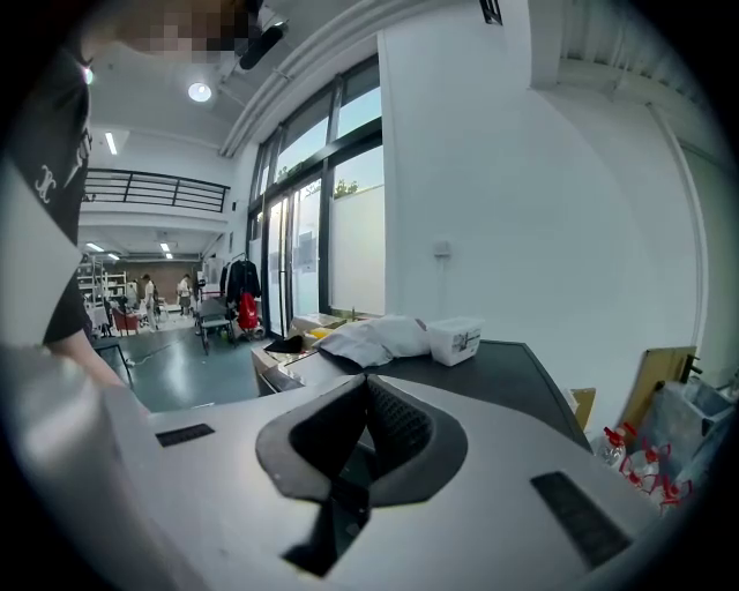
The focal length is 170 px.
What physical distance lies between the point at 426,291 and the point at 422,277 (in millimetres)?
89

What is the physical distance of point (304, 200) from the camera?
2.191 meters

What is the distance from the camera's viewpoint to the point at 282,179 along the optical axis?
234.1 centimetres

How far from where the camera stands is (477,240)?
841mm

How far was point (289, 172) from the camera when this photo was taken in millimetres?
2235

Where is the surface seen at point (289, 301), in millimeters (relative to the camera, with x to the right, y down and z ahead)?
(-1120, 195, 2372)

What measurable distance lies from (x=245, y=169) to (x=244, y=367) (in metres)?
4.224

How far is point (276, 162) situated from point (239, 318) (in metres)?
2.988

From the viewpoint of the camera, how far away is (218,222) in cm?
348.3

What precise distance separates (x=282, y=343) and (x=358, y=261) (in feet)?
3.417

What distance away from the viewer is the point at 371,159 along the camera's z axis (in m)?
1.589

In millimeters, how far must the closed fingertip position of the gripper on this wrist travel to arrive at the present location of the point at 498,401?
279

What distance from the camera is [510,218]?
0.729m

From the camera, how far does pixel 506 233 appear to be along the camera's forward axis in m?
0.751

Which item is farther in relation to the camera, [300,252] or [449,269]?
[300,252]

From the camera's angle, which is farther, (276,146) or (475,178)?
(276,146)

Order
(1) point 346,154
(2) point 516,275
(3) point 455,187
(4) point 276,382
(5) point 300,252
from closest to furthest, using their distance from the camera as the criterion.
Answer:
(4) point 276,382 < (2) point 516,275 < (3) point 455,187 < (1) point 346,154 < (5) point 300,252

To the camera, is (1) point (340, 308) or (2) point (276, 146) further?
(2) point (276, 146)

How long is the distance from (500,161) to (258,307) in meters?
3.705

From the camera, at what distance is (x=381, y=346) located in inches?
15.60

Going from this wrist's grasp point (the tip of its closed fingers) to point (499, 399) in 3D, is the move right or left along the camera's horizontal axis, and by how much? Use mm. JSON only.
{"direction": "right", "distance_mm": 224}

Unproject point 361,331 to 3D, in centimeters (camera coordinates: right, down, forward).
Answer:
(-1.3, 10.6, 41.7)

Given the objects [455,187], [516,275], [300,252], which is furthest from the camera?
[300,252]

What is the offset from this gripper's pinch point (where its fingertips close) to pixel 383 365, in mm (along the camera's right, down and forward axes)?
(45, 126, 276)

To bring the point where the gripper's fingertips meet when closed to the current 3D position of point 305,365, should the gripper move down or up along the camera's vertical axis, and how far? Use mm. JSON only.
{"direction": "down", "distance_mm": 133}

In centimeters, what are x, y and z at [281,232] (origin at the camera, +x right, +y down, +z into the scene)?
(-130.7, -84.4, 242.6)

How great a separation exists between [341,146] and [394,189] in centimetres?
124.0
